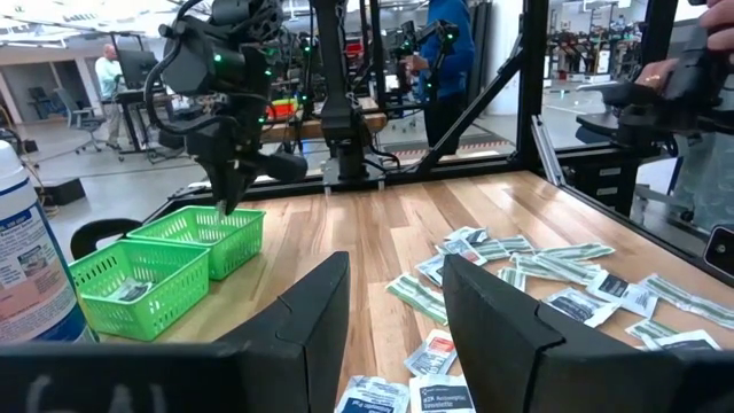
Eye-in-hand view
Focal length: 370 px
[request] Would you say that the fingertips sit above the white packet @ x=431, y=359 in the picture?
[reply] yes
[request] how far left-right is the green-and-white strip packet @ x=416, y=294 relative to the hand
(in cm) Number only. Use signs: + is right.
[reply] +4.1
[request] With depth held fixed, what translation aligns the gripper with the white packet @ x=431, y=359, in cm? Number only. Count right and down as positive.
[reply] (+4.3, +17.5)
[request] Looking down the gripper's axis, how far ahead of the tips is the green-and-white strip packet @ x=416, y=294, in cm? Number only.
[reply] 25.8
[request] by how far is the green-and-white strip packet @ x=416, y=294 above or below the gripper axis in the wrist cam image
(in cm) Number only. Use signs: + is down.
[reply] +17.1
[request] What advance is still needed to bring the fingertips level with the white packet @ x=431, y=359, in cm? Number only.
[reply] 16.1
